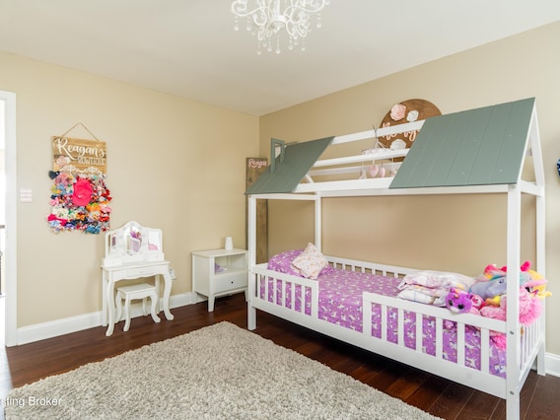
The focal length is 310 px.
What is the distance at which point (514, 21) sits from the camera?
88.4 inches

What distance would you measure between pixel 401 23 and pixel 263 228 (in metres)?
2.85

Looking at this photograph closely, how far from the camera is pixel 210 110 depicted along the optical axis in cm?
401

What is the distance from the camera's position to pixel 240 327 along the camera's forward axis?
306 centimetres

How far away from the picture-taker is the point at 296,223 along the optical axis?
402 cm

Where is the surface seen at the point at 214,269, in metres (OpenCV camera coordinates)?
(-0.80, 0.72, 3.72)

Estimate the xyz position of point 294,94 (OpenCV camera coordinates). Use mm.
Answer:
(163, -1361, 3636)

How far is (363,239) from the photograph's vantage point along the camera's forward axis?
3311mm

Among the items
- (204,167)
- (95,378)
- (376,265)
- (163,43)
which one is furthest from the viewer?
(204,167)

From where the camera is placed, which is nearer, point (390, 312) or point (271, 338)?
point (390, 312)

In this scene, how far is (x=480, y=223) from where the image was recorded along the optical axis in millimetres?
2552

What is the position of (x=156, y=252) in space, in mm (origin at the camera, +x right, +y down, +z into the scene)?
(-1346, 465, 3301)

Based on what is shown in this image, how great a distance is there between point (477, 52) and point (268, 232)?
3006 mm

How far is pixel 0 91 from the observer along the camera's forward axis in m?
2.54

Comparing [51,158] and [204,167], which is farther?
[204,167]

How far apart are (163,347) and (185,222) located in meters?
1.59

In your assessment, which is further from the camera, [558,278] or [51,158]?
[51,158]

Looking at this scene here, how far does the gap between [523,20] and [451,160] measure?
4.22 ft

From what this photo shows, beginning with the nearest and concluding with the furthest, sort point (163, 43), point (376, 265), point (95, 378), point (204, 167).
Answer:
point (95, 378) < point (163, 43) < point (376, 265) < point (204, 167)

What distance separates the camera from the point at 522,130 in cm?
178

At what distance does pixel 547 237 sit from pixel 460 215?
22.1 inches

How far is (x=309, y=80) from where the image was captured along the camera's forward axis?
3.23 metres

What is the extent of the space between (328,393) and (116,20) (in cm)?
291
